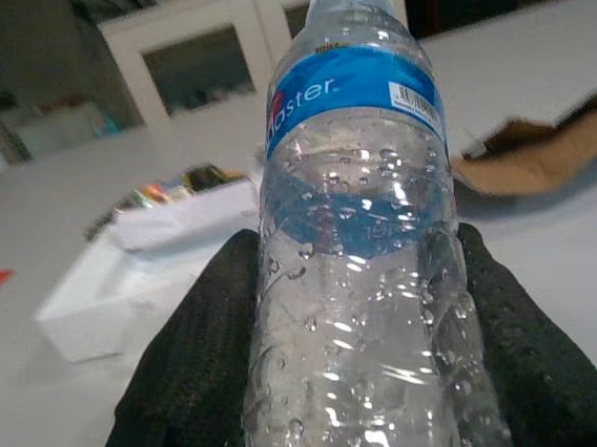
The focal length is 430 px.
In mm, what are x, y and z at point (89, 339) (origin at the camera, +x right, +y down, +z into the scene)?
(-111, 62, 228)

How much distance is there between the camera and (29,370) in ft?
0.803

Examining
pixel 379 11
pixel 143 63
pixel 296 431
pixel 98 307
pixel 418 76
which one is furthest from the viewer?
pixel 143 63

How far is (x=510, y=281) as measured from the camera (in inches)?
2.93

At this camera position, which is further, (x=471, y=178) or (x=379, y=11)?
(x=471, y=178)

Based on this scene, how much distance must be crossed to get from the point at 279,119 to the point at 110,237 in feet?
0.782

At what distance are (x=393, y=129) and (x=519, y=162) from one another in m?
0.218

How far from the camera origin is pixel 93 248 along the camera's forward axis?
0.940ft

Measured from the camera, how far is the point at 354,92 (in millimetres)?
89

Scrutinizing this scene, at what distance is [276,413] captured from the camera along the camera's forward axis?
2.42 inches

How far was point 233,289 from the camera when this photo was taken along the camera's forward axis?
7.6 centimetres

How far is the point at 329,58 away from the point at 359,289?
5.8 cm

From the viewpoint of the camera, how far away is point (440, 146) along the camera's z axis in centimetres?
9.2

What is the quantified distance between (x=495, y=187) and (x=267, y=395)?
20.5 centimetres

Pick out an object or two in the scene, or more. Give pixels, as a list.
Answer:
- plastic water bottle (357, 227)

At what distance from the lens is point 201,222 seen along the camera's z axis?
11.22 inches

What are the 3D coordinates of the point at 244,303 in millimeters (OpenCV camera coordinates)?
(-9, 14, 74)

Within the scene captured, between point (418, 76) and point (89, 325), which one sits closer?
point (418, 76)
